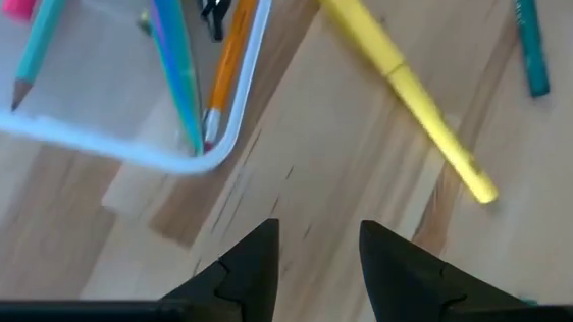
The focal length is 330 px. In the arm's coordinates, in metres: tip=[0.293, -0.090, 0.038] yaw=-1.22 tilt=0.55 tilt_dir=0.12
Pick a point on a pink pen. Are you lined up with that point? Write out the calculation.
Pink pen: pixel (21, 10)
Spot straight below the gripper: (306, 238)
Offset right in the image ≈ -0.123 m
Offset up in the image ≈ 0.095 m
Image right, in the arm's axes = (cos(yaw), sin(yaw)) = (cos(-1.22), sin(-1.22)) = (0.344, -0.939)
Image up, in the arm's axes = (-sin(yaw), cos(yaw)) = (0.939, 0.344)
Move = offset right × image right + offset up × image up = -0.123 × (0.344, -0.939) + 0.095 × (0.939, 0.344) = (0.047, 0.148) m
Target = tip + move = (0.293, -0.090) + (0.047, 0.148) = (0.340, 0.058) m
Distance to move = √(0.047² + 0.148²) = 0.155 m
Lined up (within 0.02 m)? 0.155 ≥ 0.02, so no
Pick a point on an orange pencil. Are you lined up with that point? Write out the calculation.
Orange pencil: pixel (235, 44)
Spot straight below the gripper: (306, 238)
Offset right in the image ≈ -0.034 m
Offset up in the image ≈ 0.088 m
Image right, in the arm's axes = (cos(yaw), sin(yaw)) = (cos(-1.22), sin(-1.22)) = (0.344, -0.939)
Image up, in the arm's axes = (-sin(yaw), cos(yaw)) = (0.939, 0.344)
Move = offset right × image right + offset up × image up = -0.034 × (0.344, -0.939) + 0.088 × (0.939, 0.344) = (0.071, 0.062) m
Target = tip + move = (0.293, -0.090) + (0.071, 0.062) = (0.364, -0.028) m
Distance to move = √(0.071² + 0.062²) = 0.094 m
Lined up (within 0.02 m)? 0.094 ≥ 0.02, so no
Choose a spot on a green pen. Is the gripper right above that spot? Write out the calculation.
Green pen: pixel (535, 75)
Spot straight below the gripper: (306, 238)
Offset right in the image ≈ 0.114 m
Offset up in the image ≈ 0.080 m
Image right, in the arm's axes = (cos(yaw), sin(yaw)) = (cos(-1.22), sin(-1.22)) = (0.344, -0.939)
Image up, in the arm's axes = (-sin(yaw), cos(yaw)) = (0.939, 0.344)
Move = offset right × image right + offset up × image up = 0.114 × (0.344, -0.939) + 0.080 × (0.939, 0.344) = (0.114, -0.080) m
Target = tip + move = (0.293, -0.090) + (0.114, -0.080) = (0.407, -0.170) m
Distance to move = √(0.114² + (-0.080)²) = 0.139 m
Lined up (within 0.02 m)? 0.139 ≥ 0.02, so no
